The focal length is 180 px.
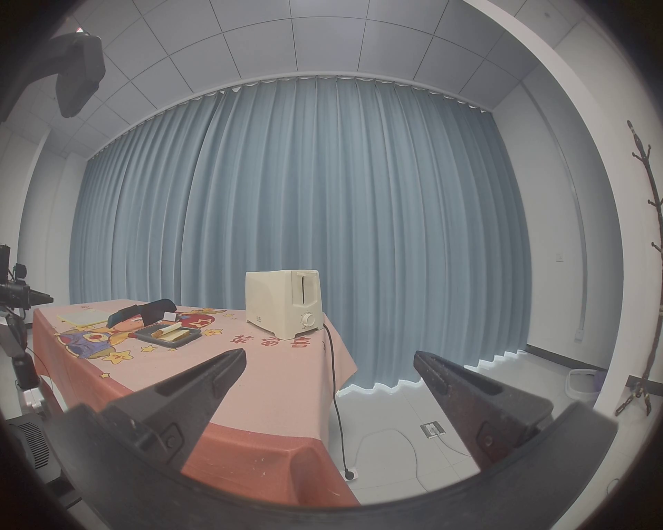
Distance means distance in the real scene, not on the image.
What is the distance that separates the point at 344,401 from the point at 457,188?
6.180 ft

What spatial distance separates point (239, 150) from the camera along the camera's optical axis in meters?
1.22

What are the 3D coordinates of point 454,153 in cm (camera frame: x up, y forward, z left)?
(102.6, 126.9, -113.1)

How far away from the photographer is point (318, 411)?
6.60 inches

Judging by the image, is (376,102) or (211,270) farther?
(376,102)

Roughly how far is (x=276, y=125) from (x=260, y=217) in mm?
860

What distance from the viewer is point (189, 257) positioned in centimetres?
116.8

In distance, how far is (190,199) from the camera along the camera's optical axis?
3.842 feet

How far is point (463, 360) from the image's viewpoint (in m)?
1.19

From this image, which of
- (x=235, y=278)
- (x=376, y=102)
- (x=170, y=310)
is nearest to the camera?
(x=170, y=310)

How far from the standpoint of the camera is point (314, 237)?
47.58 inches

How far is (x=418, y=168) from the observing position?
1.27 meters

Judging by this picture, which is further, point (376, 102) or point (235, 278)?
point (376, 102)

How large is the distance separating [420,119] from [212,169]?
6.369ft

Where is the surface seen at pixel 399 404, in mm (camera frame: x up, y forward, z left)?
(-956, 999, -470)

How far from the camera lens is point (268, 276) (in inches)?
16.96

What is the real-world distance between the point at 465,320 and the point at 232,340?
158.0 cm

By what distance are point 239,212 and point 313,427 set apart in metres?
1.37

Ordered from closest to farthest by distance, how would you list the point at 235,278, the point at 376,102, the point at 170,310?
the point at 170,310 → the point at 235,278 → the point at 376,102

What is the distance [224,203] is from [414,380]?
203.7cm

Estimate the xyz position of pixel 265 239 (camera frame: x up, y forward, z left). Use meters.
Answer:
(0.183, 1.210, 0.454)

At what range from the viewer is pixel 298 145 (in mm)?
1261
